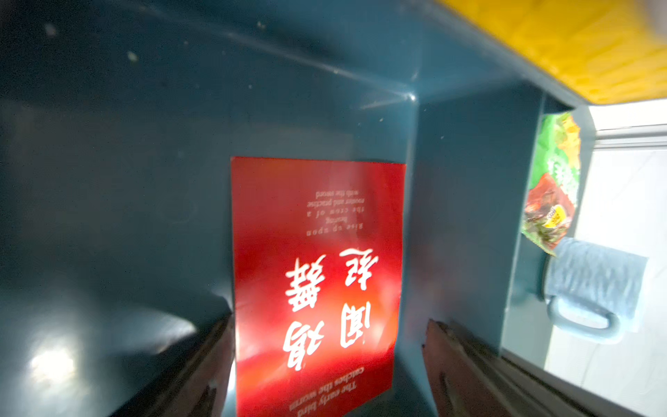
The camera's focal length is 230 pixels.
Check whether the distance from the camera to the red postcard @ (316, 270) exceeds 71 mm. Return a boolean. True
What distance separates the point at (245, 93) from the camera, in mm? The camera is 81 mm from the point at (245, 93).
distance from camera to the point at (136, 145), in mm? The depth is 69 mm.
Depth of the point at (96, 34) from the viewer, in mm? About 62 mm from the camera.
